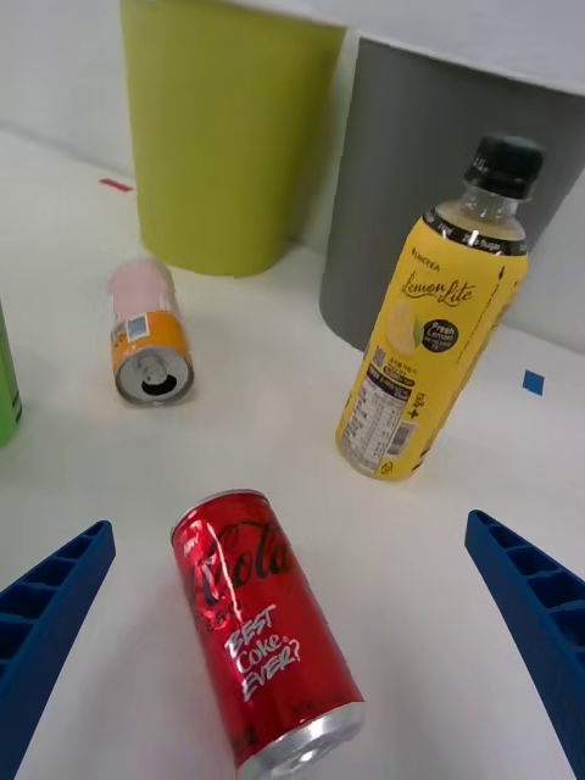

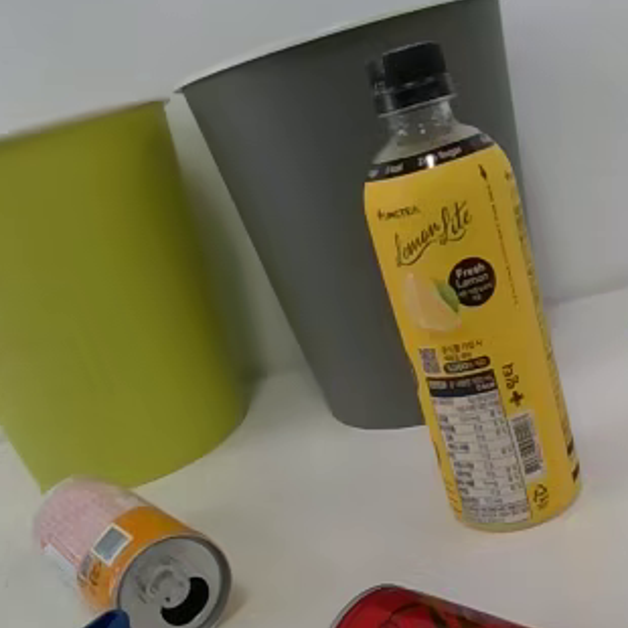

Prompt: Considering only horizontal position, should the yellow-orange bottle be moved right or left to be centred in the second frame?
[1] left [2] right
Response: 1

